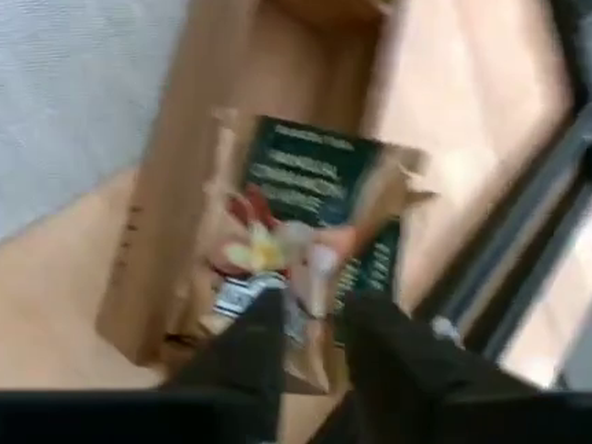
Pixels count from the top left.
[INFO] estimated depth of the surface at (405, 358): 7.0 centimeters
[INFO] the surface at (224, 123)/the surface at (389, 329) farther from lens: the surface at (224, 123)
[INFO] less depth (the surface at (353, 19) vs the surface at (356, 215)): the surface at (356, 215)
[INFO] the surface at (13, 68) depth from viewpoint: 14.5 centimeters
